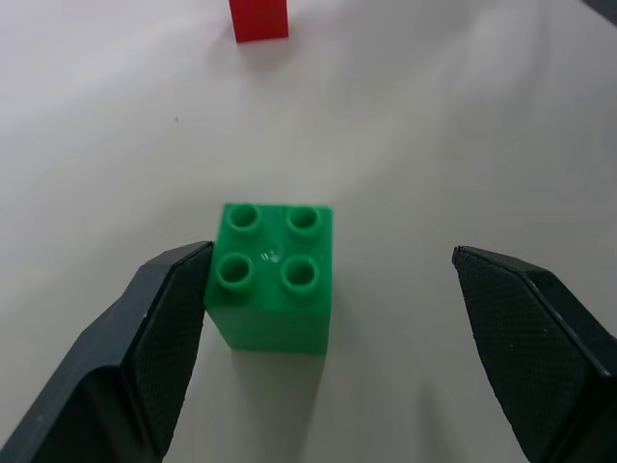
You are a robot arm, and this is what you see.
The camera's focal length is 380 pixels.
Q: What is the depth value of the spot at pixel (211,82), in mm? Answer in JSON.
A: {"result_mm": 208}
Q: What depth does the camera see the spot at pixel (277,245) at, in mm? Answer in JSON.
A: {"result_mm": 98}
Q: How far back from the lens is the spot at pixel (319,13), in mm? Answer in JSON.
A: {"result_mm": 242}
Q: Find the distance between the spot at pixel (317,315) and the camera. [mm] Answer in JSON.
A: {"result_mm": 90}
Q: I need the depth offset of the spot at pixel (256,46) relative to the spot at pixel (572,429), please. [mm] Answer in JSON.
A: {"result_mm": 165}
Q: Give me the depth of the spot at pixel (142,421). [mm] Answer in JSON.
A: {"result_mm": 61}
